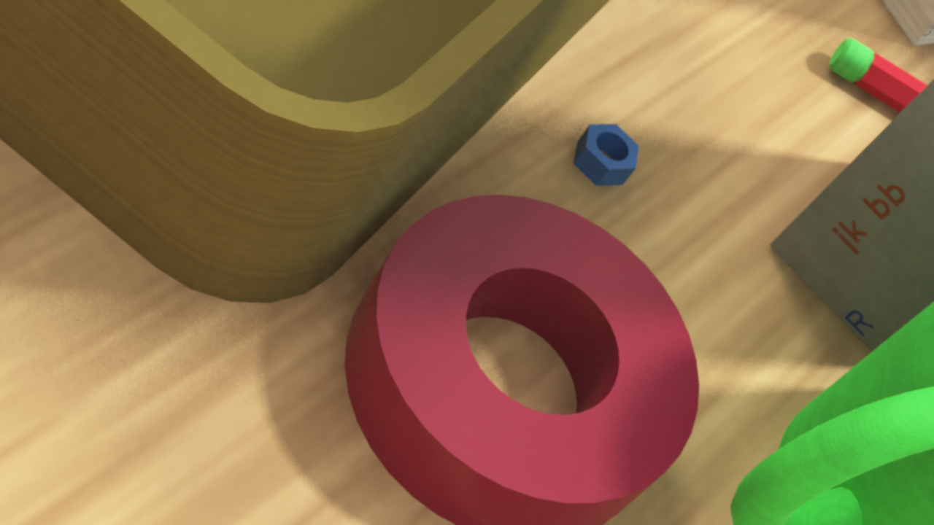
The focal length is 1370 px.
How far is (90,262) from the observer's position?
254 mm

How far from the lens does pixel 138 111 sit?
233 mm

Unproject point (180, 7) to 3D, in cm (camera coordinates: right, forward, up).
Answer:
(-6.1, 29.3, 5.4)

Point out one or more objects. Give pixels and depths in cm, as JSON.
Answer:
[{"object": "nut", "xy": [612, 147], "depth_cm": 32.0}]

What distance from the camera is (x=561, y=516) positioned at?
0.247 metres

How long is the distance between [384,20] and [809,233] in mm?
109

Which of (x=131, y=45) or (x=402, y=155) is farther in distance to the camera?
(x=402, y=155)

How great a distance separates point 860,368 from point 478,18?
0.105 m

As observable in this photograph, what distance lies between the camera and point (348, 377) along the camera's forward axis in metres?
0.260

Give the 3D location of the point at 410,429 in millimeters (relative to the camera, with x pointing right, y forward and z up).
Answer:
(-10, 243, -30)

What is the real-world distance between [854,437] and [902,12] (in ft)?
0.700

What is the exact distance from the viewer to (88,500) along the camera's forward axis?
0.229 meters

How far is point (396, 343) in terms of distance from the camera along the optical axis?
247 millimetres

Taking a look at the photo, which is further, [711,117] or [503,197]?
[711,117]

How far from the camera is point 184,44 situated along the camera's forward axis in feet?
0.718

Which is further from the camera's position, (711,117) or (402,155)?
(711,117)

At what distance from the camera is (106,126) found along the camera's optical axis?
0.241 m

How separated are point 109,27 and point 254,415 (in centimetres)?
7.4
